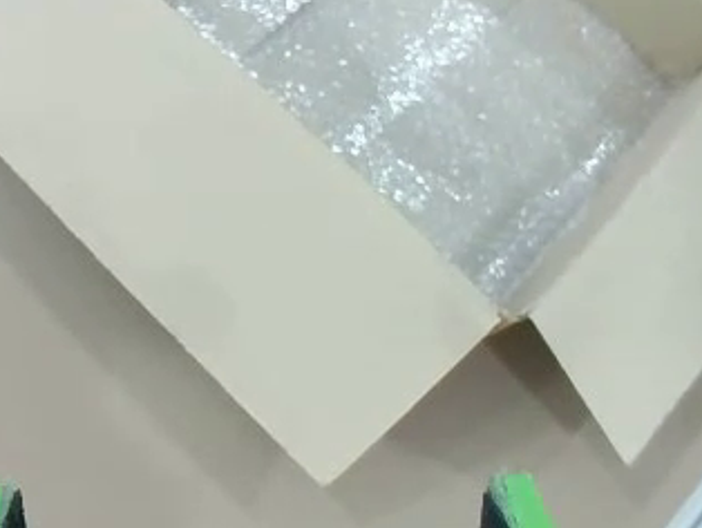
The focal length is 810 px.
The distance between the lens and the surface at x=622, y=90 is 54 centimeters.
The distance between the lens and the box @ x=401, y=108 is 51 centimeters.
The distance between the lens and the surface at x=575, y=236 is 45 centimeters.
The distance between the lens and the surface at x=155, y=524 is 44 centimeters.
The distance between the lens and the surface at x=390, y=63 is 52 centimeters.
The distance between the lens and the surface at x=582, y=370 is 40 centimeters.
